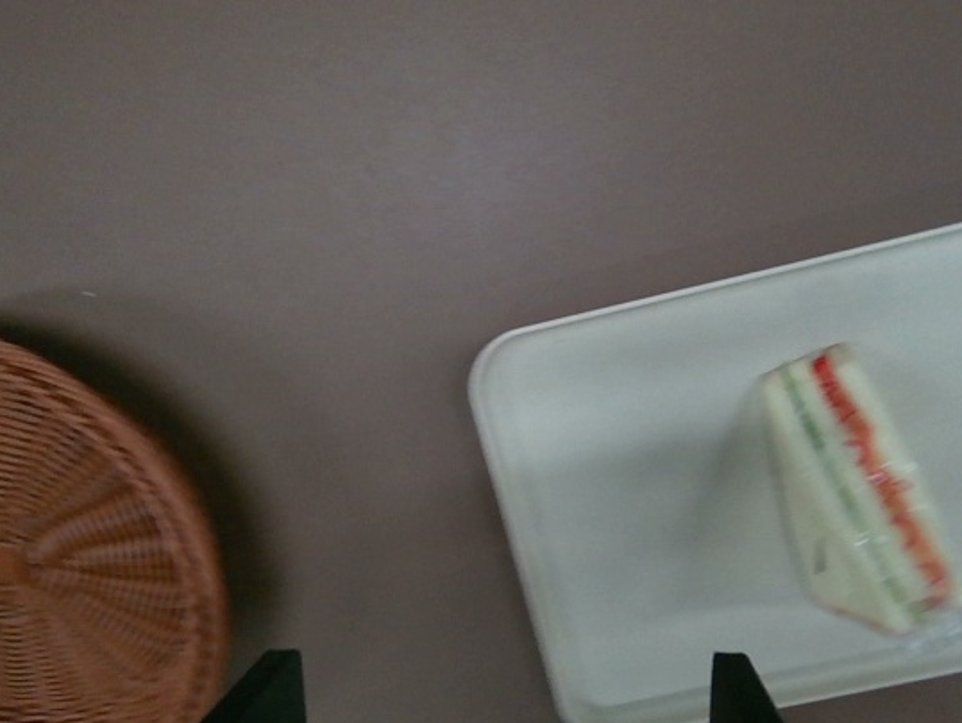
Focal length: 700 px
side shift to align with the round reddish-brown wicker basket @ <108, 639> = left by 26.1 centimetres
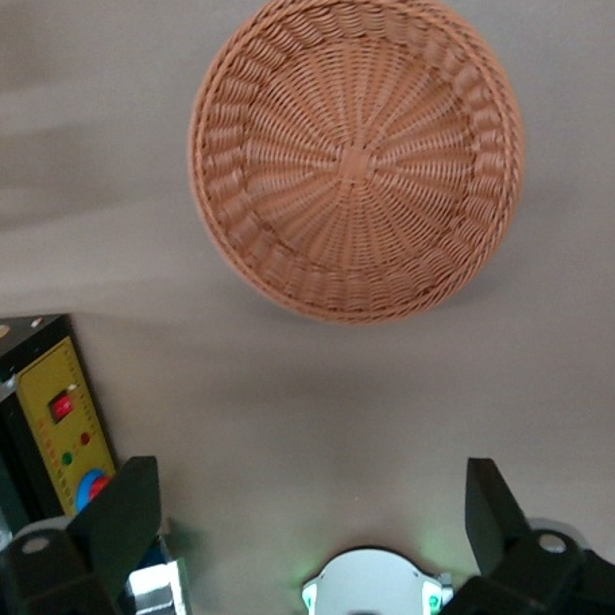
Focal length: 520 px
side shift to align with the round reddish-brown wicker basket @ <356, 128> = right by 1.5 centimetres
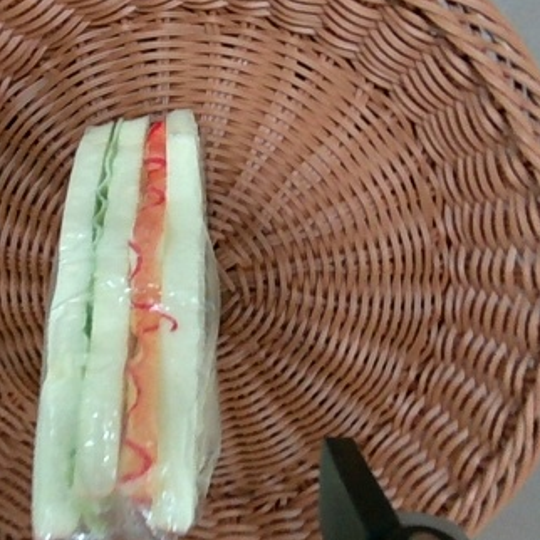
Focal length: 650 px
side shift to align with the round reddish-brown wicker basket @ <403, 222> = right by 10.4 centimetres
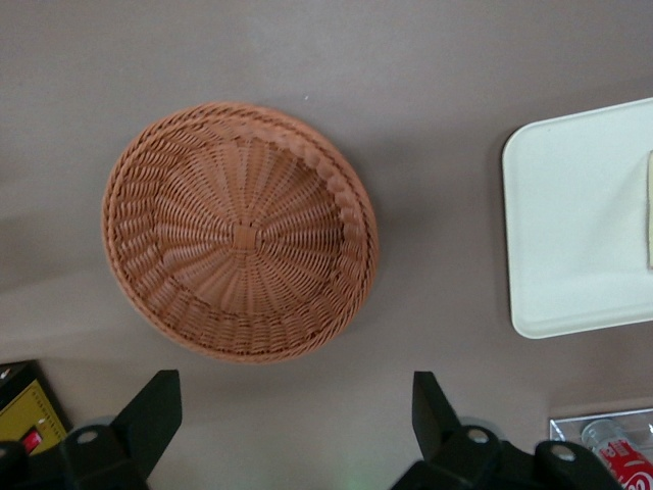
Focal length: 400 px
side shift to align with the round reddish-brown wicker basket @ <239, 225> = left by 8.8 centimetres
